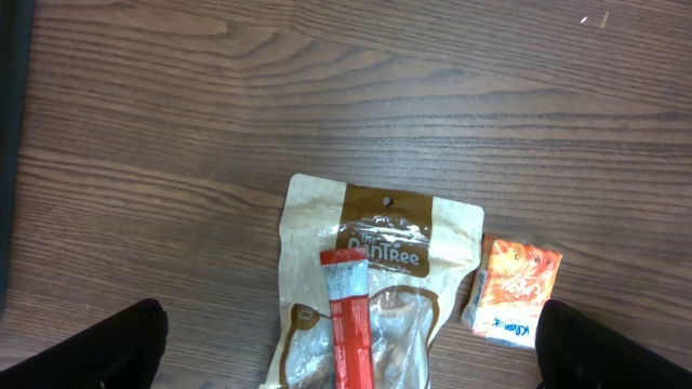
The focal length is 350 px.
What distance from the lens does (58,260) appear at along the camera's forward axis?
276mm

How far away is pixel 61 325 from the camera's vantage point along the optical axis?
0.917 ft

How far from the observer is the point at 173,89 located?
0.879 ft

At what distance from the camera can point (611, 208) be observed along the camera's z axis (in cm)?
28.1

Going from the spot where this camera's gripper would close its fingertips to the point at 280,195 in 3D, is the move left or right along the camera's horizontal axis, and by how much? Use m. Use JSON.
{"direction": "left", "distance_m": 0.051}

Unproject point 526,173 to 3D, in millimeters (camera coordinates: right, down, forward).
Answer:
(142, -18, 278)

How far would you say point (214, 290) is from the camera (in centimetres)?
28.0

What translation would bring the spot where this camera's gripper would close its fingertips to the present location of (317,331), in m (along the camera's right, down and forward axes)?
(-0.021, 0.068, 0.169)

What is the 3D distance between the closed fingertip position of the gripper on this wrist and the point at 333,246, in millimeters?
160

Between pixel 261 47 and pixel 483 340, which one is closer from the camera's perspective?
pixel 261 47

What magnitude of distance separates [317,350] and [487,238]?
0.157 m

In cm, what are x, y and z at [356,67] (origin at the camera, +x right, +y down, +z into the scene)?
(0.7, -9.9, 27.0)

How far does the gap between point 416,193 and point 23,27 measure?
1.053 ft

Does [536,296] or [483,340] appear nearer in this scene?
[536,296]

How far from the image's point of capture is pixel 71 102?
0.877 ft

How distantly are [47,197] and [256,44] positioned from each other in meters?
0.203

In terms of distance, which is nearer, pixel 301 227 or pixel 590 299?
pixel 301 227

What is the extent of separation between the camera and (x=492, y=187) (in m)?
0.278

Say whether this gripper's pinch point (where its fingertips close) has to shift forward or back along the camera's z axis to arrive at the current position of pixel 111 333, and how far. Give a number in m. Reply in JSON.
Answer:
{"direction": "back", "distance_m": 0.021}

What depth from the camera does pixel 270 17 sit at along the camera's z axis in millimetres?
266

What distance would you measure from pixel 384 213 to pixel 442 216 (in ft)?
0.154

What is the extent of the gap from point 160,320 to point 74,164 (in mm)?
248

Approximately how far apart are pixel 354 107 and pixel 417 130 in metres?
0.053

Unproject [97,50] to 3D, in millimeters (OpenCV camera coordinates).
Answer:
(-190, -111, 265)

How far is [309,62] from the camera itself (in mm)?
269
